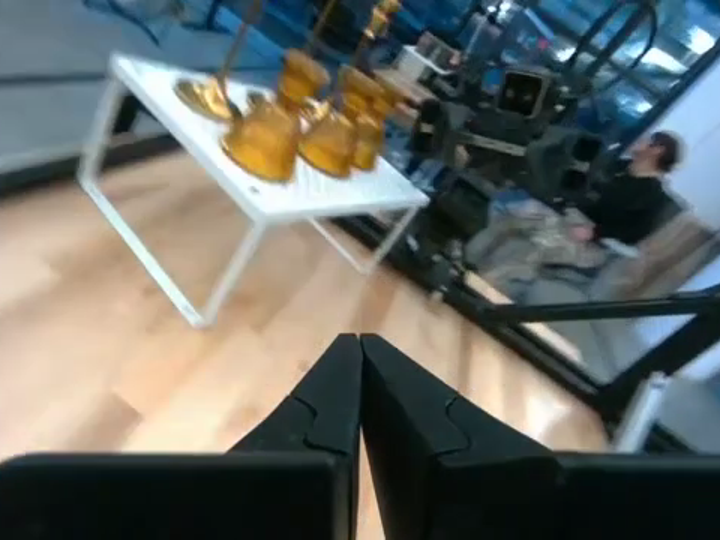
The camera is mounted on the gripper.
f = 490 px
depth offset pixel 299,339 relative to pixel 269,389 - 7.9 centimeters.
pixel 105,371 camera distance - 34.9 centimeters.
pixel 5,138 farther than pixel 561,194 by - 116.2 centimeters.
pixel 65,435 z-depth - 29.6 centimeters.
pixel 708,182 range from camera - 372.0 centimeters.
